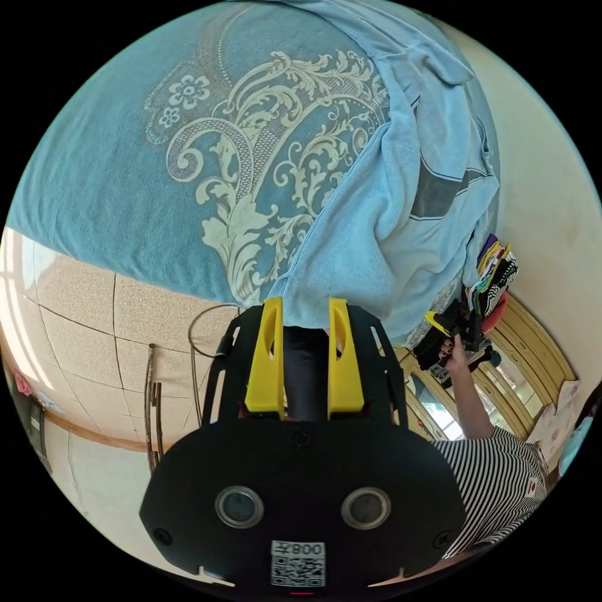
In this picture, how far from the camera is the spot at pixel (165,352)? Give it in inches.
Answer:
31.9 in.
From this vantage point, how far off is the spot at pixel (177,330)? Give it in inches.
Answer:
30.3 in.
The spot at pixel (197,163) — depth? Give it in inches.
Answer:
4.1 in.
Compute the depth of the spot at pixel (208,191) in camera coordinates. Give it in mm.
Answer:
124 mm.
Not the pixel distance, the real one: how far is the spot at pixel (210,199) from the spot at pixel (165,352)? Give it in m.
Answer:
1.049 m.
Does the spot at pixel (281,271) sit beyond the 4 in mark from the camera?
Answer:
Yes.
